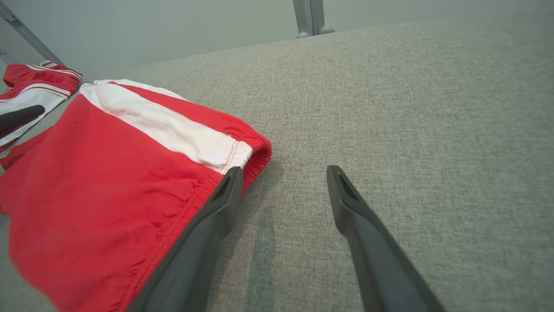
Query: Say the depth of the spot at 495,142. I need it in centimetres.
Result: 11.4 cm
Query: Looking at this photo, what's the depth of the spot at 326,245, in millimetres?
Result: 103 mm
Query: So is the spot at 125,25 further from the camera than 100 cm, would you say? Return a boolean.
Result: false
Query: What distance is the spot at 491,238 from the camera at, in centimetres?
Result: 9.0 cm
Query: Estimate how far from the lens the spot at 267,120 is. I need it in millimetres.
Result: 164 mm
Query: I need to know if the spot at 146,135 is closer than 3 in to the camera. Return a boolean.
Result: false
